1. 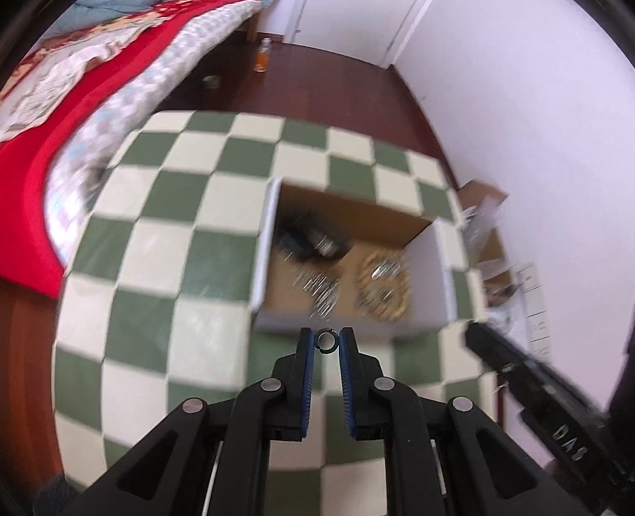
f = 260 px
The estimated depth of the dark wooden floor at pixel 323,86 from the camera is 51.3 in.
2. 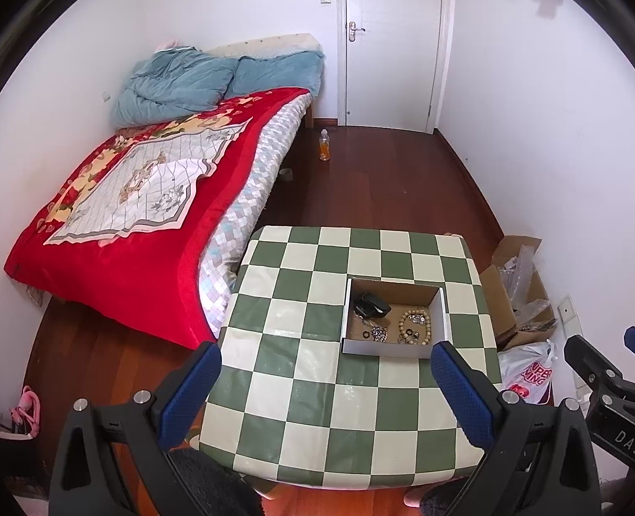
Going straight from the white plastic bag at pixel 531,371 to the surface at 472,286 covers 18.8 in.
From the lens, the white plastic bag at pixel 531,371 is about 22.5 in away.
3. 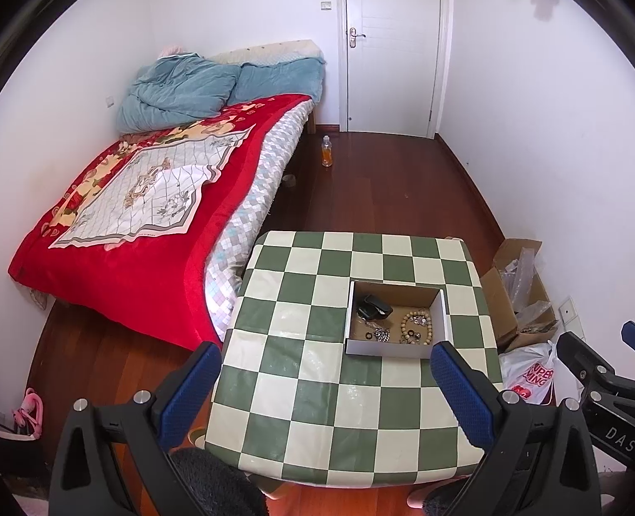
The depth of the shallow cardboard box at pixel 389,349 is 16.2 in.
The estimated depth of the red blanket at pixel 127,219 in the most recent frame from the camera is 28.8 in.
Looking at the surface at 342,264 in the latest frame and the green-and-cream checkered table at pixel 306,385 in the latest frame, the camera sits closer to the green-and-cream checkered table at pixel 306,385 in the latest frame.
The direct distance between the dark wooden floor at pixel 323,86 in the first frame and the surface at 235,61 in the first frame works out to 24.0 in.
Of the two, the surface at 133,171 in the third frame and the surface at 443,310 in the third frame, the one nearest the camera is the surface at 443,310 in the third frame.
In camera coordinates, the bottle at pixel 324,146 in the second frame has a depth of 66.0 in.
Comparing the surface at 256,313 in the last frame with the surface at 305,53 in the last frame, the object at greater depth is the surface at 305,53 in the last frame.
